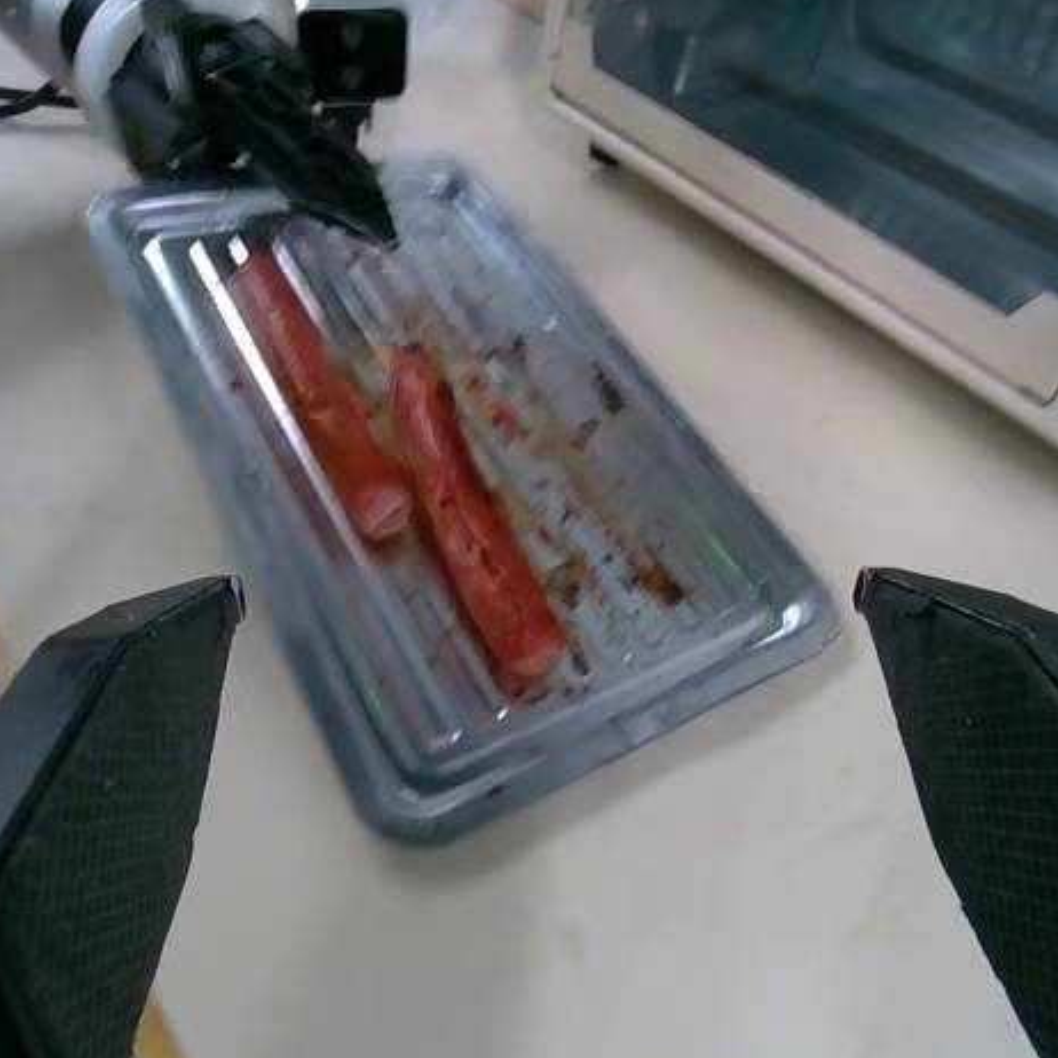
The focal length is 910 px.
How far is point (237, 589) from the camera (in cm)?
11.4
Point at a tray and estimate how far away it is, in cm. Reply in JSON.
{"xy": [683, 598], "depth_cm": 26.7}
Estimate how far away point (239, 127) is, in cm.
29.3
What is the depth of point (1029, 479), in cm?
33.1
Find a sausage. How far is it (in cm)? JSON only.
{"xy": [369, 482], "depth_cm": 26.8}
